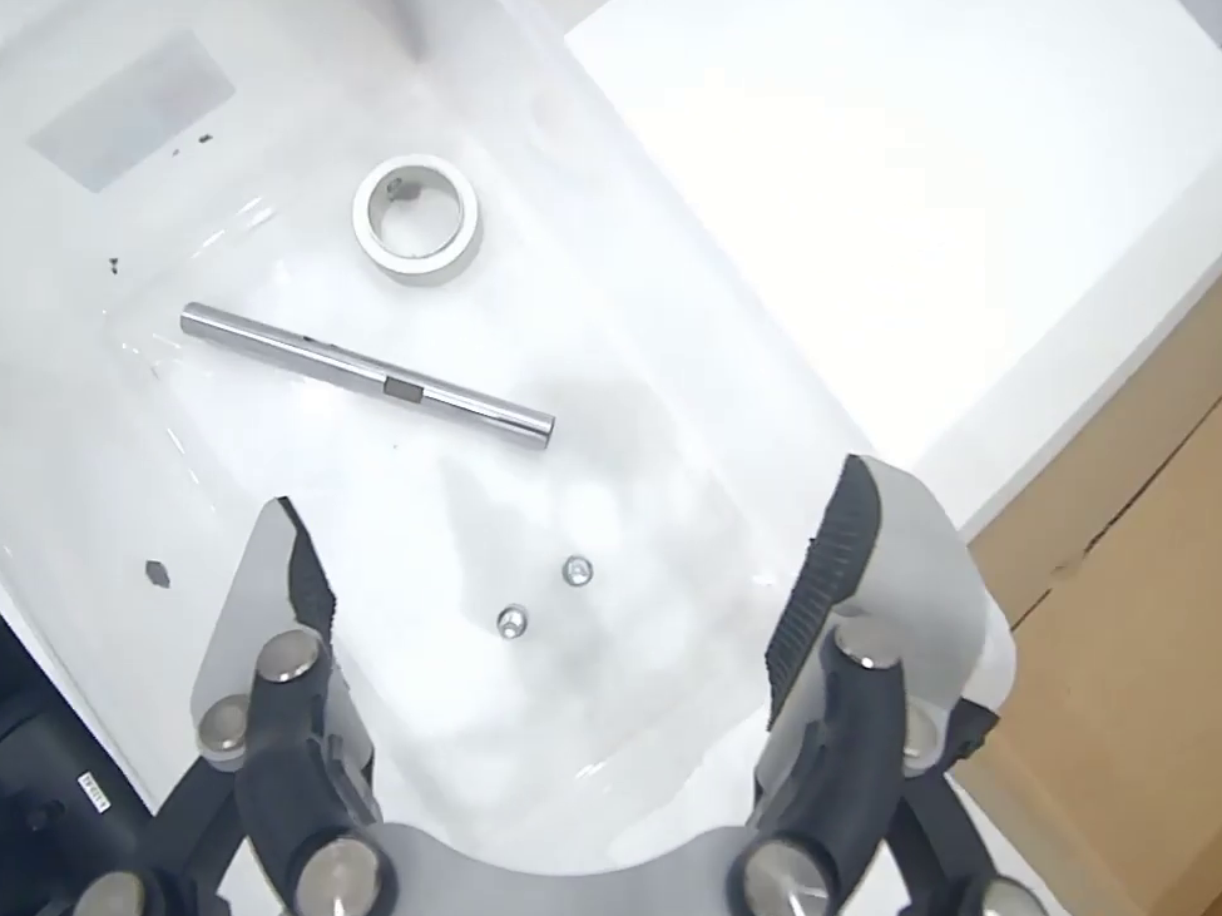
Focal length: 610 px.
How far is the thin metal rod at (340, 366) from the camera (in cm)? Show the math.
Physical size: about 15.3 cm
Edge pixels: (181, 317), (551, 433)
Size in pixels = sqrt((551 - 181)^2 + (433 - 317)^2) = 388 px
Distance from the camera = focal length * physical size / size in pixels = 610 * 15.3 / 388 = 24.1 cm
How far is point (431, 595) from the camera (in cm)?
23.9
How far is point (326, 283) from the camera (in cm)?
24.8
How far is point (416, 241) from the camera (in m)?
0.250
